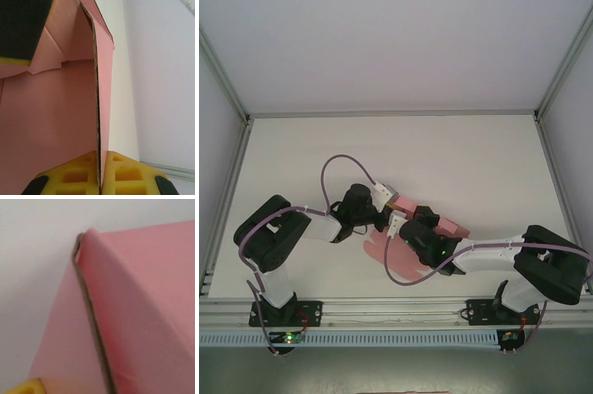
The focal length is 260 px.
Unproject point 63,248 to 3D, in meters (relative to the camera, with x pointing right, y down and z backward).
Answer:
(-0.025, -0.035, -0.185)

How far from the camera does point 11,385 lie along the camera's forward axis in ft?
0.40

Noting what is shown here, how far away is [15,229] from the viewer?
17.9 cm

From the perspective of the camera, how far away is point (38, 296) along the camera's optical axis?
156mm

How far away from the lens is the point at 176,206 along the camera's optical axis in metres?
0.27

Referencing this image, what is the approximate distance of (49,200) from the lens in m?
0.21

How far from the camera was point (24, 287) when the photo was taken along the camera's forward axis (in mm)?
155

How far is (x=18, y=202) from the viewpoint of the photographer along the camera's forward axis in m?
0.20

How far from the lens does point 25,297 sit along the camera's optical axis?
15.2cm

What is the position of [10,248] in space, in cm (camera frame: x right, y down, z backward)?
(-5.9, -3.2, -16.8)

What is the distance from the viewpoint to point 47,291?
0.16 meters
